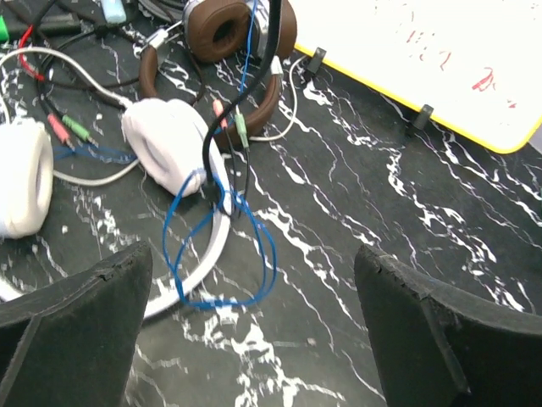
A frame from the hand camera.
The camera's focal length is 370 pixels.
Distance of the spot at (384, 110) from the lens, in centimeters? roughly 48.8 centimeters
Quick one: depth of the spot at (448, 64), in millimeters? roughly 445 millimeters
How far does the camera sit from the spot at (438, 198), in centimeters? roughly 43.9 centimeters
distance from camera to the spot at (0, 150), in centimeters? roughly 24.6 centimeters
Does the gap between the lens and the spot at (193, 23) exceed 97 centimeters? no
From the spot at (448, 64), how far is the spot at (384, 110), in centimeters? roughly 8.9 centimeters
